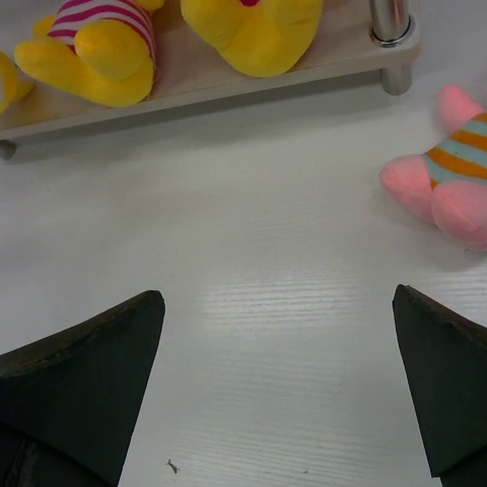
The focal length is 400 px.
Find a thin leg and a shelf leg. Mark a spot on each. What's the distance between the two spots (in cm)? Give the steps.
Thin leg: at (396, 78), depth ≈ 31.9 cm
Shelf leg: at (3, 149), depth ≈ 46.4 cm
Offset in the image plane ≈ 42.1 cm
Depth offset = 46.4 − 31.9 = 14.5 cm
Total distance = √(offset in the image plane² + depth offset²) = √(42.1² + 14.5²) = 44.5 cm
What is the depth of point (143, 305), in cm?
13.0
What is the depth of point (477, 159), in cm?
24.2
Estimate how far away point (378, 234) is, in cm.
31.7
